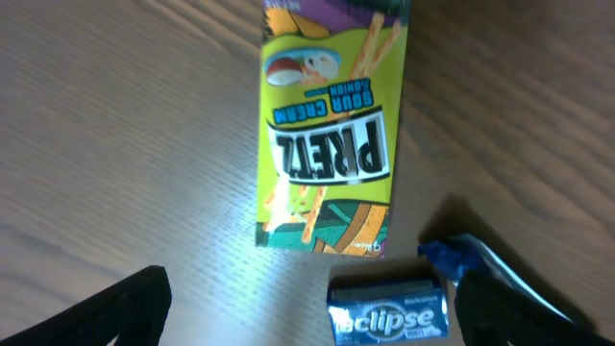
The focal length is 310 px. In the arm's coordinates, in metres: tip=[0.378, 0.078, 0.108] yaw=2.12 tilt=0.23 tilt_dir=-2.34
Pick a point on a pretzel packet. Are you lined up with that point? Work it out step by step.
Pretzel packet: pixel (333, 39)
Where the gripper would land: (316, 199)
Gap right in the image ≈ 0.008 m
Gap up in the image ≈ 0.084 m
Image right, in the arm's axes = (cos(yaw), sin(yaw)) = (cos(2.12), sin(2.12)) = (-0.522, 0.853)
Image up, in the arm's axes = (-sin(yaw), cos(yaw)) = (-0.853, -0.522)
Move = gap right × image right + gap up × image up = 0.008 × (-0.522, 0.853) + 0.084 × (-0.853, -0.522) = (-0.076, -0.037) m
Target = tip + move = (0.378, 0.078) + (-0.076, -0.037) = (0.302, 0.041) m
Length of the move = √((-0.076)² + (-0.037)²) = 0.085 m
Lined up (within 0.02 m)? 0.085 ≥ 0.02, so no
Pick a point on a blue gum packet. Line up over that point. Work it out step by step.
Blue gum packet: pixel (396, 311)
Where the gripper would land: (316, 199)
Gap right in the image ≈ 0.053 m
Gap up in the image ≈ -0.078 m
Image right, in the arm's axes = (cos(yaw), sin(yaw)) = (cos(2.12), sin(2.12)) = (-0.522, 0.853)
Image up, in the arm's axes = (-sin(yaw), cos(yaw)) = (-0.853, -0.522)
Move = gap right × image right + gap up × image up = 0.053 × (-0.522, 0.853) + (-0.078) × (-0.853, -0.522) = (0.039, 0.086) m
Target = tip + move = (0.378, 0.078) + (0.039, 0.086) = (0.417, 0.164) m
Length of the move = √(0.039² + 0.086²) = 0.094 m
Lined up before the move (within 0.02 m)? 0.094 ≥ 0.02, so no
